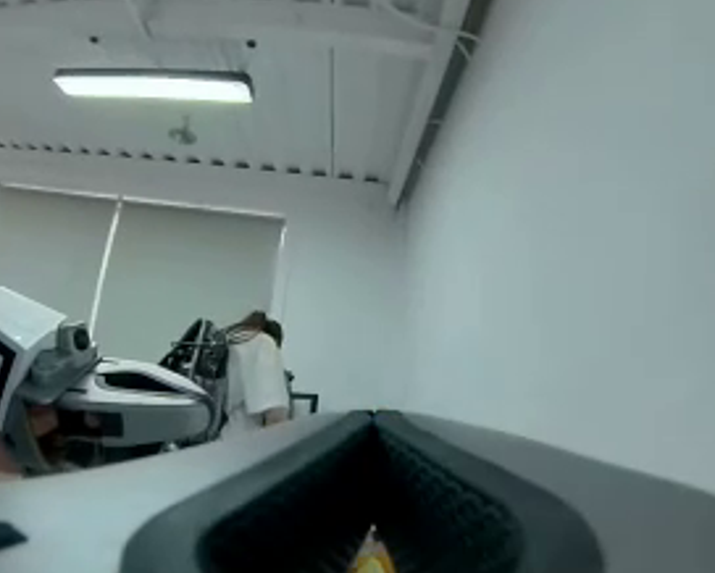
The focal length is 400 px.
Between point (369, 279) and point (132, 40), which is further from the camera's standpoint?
point (369, 279)

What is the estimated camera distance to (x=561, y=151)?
2.490 feet

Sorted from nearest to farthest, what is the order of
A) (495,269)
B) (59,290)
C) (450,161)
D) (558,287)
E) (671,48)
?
(671,48), (558,287), (495,269), (450,161), (59,290)

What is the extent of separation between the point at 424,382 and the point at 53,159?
143.88 inches

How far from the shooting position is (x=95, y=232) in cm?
307.6

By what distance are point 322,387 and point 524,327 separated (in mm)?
2315

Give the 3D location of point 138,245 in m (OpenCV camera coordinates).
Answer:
(-1.834, -0.302, 3.112)

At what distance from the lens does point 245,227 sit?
3.178 m

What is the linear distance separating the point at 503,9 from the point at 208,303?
286.6 cm

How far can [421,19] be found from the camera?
5.406 ft

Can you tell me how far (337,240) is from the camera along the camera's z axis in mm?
3111

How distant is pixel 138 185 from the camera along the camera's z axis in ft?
10.207

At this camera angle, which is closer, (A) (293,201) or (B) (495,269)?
(B) (495,269)

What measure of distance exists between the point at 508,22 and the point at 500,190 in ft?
1.983

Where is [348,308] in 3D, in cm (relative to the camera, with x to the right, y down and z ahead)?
(-7.1, 17.3, 305.8)

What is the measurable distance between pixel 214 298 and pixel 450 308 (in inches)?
87.61

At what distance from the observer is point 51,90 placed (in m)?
2.499

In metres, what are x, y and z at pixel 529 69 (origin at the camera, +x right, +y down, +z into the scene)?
(0.471, -0.587, 0.928)

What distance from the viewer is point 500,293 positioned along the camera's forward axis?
3.411 ft

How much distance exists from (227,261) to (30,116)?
2253mm

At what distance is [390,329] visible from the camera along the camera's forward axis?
304.7 cm

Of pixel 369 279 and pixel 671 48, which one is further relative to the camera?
pixel 369 279

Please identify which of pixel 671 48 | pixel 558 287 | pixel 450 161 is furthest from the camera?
pixel 450 161
